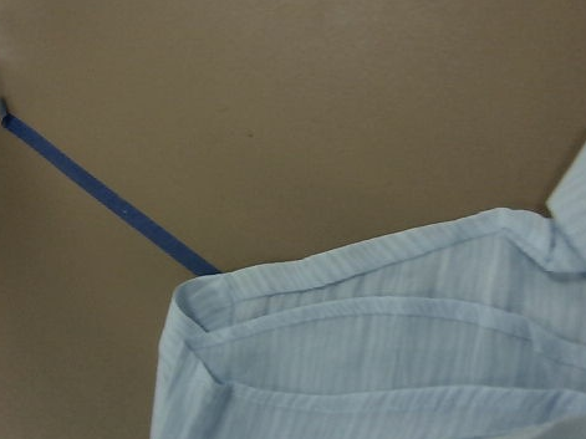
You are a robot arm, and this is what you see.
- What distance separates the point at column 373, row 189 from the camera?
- roughly 268 millimeters
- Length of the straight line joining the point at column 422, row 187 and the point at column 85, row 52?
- roughly 217 millimeters
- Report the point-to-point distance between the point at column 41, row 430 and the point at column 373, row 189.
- roughly 243 millimeters
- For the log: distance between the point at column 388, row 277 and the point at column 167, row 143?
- roughly 142 millimeters
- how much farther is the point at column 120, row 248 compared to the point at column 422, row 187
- roughly 64 millimeters
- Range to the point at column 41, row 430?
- roughly 339 millimeters
